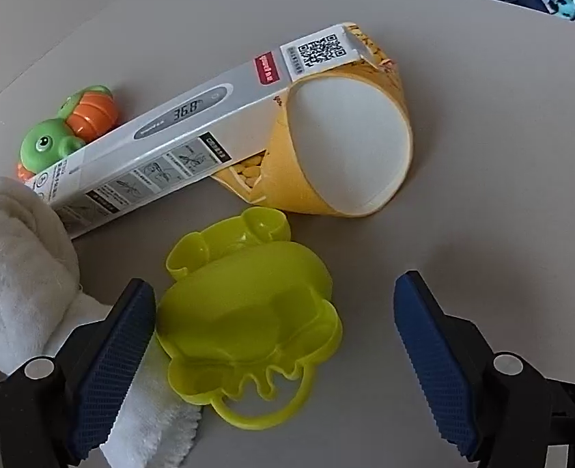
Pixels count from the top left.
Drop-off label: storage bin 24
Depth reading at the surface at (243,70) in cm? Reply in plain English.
Maybe 15.0cm.
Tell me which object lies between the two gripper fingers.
The yellow-green plastic toy
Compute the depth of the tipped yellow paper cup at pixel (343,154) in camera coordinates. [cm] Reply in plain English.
Looks like 14.4cm.
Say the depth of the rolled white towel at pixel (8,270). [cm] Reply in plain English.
I'd estimate 10.2cm.
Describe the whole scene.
A gripper with two dark fingers is positioned around a yellow-green plastic toy on a grey surface. Behind the toy are a long white printed box and a yellow cup lying on its side. A fluffy white item lies at the left, and a small green and orange toy sits near the far end of the box.
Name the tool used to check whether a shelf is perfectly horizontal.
A spirit level
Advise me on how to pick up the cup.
Grip it gently, since squeezing hard could crush its thin wall.
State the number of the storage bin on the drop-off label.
The label says storage bin 24.
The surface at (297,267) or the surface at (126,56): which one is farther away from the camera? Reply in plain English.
My answer is the surface at (126,56).
